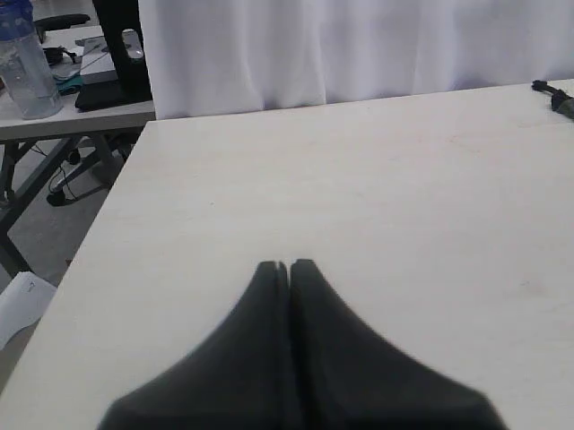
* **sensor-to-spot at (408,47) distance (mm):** 613
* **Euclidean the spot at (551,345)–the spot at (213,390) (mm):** 318
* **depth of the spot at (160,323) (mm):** 350
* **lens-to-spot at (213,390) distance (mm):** 59
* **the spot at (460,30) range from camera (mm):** 602
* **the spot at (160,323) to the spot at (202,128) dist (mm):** 339
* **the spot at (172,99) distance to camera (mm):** 642
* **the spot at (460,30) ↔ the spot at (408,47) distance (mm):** 70
